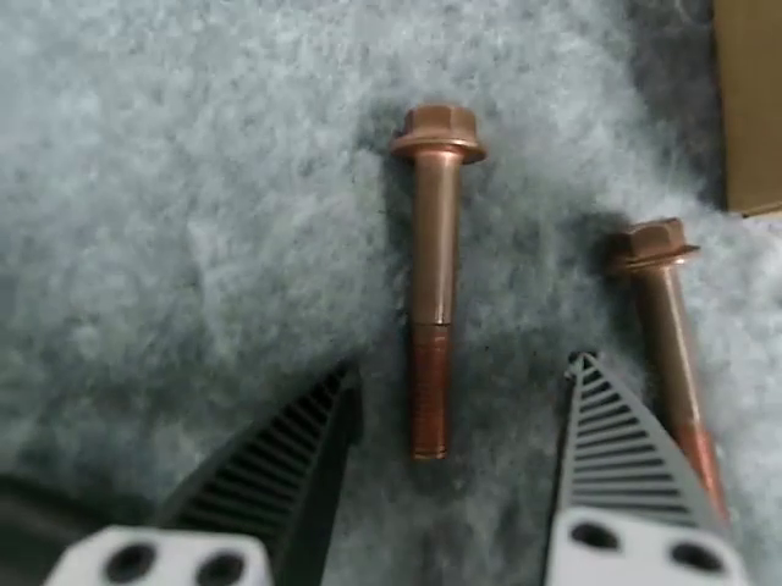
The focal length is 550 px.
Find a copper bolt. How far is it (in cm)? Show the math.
Position in the image: (434, 293)
Endpoints: (438, 105), (438, 458)
Apparent span = 458 - 105 = 353 px
Real span: about 8.1 cm
Depth = focal length * real span / apparent span = 550 * 8.1 / 353 = 12.6 cm
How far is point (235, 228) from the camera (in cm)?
12.8
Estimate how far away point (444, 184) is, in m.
0.127
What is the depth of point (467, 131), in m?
0.128
